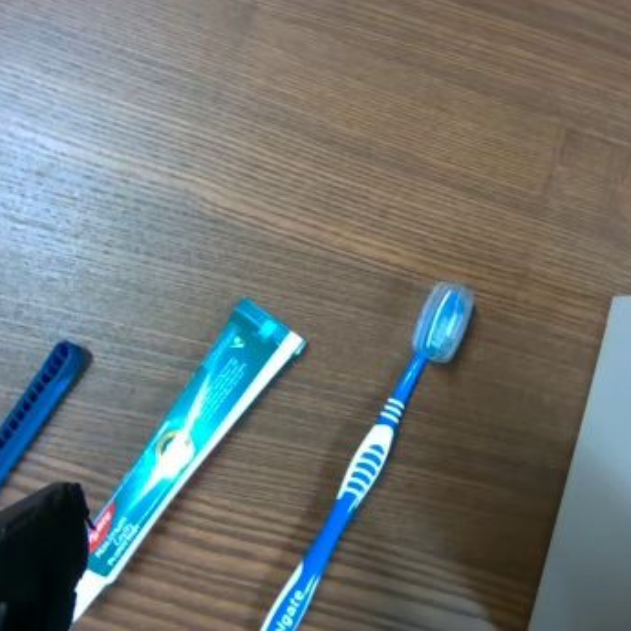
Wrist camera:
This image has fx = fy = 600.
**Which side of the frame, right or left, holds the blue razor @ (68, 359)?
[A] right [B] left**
B

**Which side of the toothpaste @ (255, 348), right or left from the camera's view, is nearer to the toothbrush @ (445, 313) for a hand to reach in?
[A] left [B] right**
B

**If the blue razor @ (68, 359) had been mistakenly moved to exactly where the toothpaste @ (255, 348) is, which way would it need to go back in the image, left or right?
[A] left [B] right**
A

